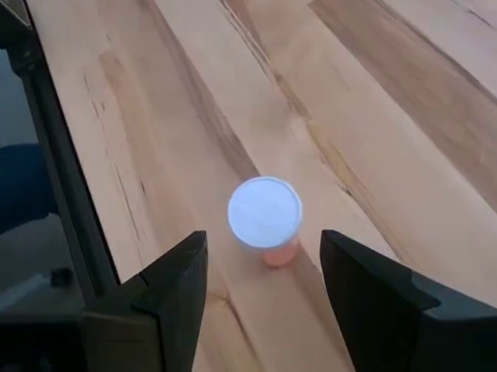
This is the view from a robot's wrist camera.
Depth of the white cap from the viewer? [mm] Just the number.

116

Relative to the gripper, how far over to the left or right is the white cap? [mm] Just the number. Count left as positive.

1

